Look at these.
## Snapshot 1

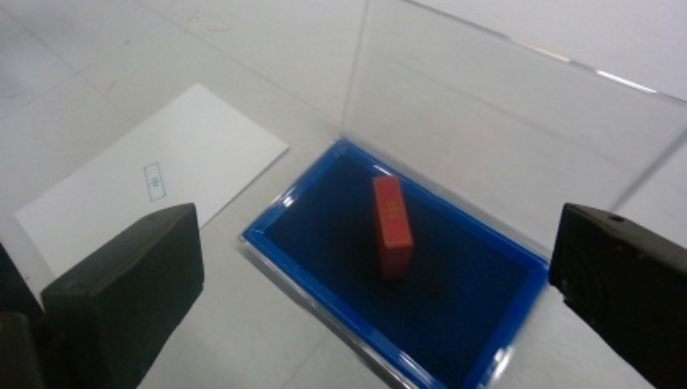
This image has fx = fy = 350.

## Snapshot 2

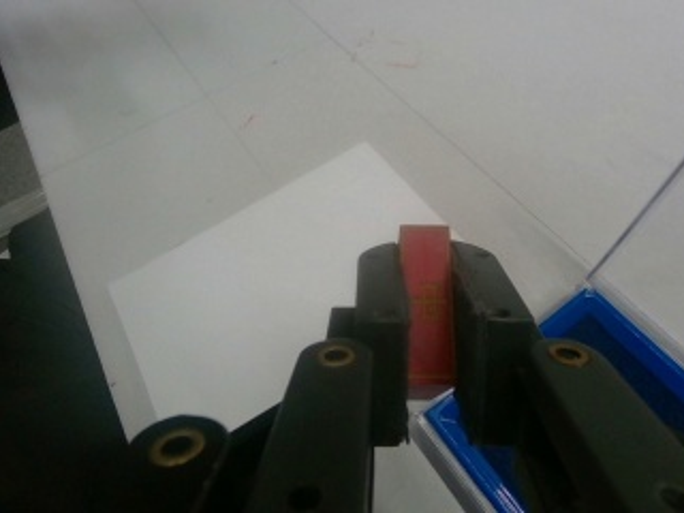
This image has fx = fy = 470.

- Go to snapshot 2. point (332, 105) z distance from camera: 28 centimeters
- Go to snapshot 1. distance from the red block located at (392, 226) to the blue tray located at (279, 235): 7 centimeters
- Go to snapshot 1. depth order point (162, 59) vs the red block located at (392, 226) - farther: point (162, 59)
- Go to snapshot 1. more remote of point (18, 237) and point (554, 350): point (18, 237)
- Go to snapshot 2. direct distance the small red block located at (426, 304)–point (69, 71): 34 centimeters
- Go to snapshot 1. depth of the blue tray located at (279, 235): 18 centimeters
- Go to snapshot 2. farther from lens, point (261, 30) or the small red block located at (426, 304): point (261, 30)
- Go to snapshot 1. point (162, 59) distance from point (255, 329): 24 centimeters
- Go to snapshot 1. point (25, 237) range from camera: 22 centimeters
